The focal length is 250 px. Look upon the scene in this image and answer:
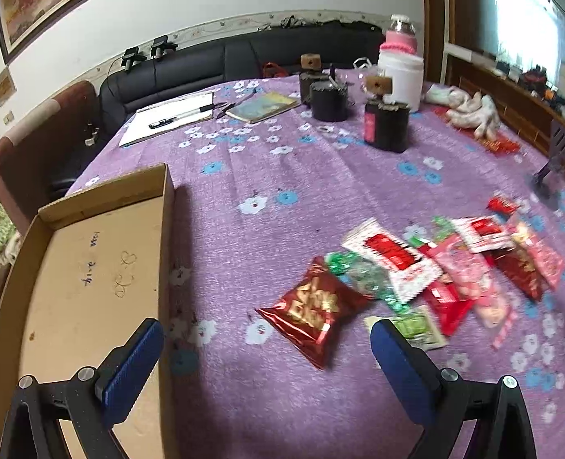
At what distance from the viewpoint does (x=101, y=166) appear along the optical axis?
0.335 meters

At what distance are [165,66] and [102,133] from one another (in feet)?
1.796

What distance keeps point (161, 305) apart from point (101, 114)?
1.598m

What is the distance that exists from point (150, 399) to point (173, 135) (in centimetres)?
38.8

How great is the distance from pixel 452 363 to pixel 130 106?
162.8cm

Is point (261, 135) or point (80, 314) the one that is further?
point (261, 135)

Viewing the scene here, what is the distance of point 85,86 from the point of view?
1.080 m

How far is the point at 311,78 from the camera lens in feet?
1.183

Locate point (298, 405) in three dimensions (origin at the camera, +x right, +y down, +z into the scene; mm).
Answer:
(11, 101, 119)

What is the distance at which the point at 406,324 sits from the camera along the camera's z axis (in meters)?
0.130

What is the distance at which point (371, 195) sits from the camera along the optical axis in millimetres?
232

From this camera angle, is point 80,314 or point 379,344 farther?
point 80,314

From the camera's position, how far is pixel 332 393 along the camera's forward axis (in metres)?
0.123

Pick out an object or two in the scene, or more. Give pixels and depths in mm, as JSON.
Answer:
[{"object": "dark red foil packet", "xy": [312, 309], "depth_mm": 140}, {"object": "purple flowered tablecloth", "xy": [271, 178], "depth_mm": 258}, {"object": "shallow cardboard tray", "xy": [79, 276], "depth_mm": 183}]

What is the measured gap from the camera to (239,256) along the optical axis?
19.6 cm

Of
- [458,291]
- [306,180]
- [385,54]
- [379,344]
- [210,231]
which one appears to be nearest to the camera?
[379,344]

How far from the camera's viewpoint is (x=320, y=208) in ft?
0.740

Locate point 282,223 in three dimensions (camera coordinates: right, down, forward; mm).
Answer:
(0, -5, 216)
